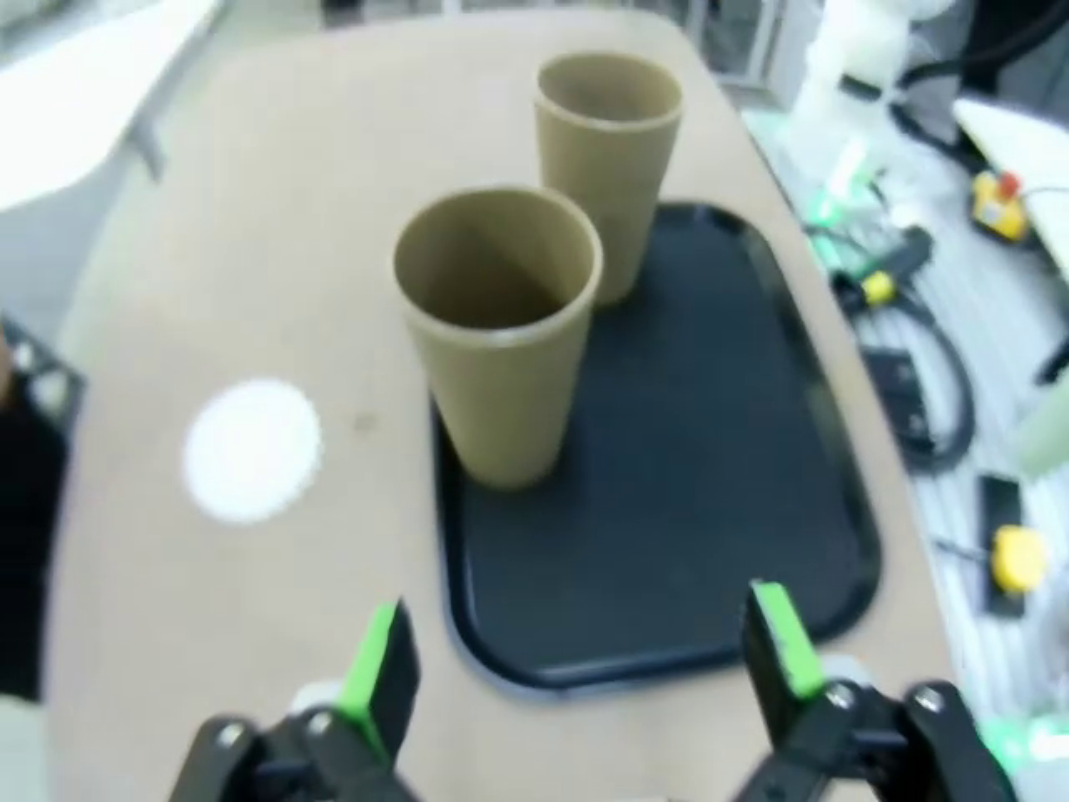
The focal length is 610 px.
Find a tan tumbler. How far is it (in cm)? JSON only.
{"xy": [498, 263], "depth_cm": 28.9}
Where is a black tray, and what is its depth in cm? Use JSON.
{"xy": [704, 480], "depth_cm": 36.4}
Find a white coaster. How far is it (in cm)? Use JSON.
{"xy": [254, 443], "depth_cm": 37.6}
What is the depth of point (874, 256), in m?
0.614
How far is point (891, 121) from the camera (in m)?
0.622
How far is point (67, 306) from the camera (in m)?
1.537
